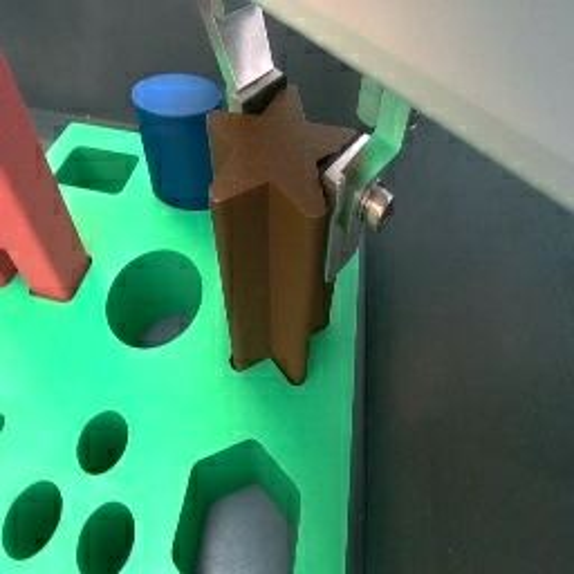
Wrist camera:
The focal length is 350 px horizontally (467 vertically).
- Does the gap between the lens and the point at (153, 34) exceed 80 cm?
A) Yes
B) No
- B
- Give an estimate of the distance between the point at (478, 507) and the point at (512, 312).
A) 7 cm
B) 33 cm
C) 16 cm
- A
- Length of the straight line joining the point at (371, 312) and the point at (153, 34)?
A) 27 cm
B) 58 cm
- A
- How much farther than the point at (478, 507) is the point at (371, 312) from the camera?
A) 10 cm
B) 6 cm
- A
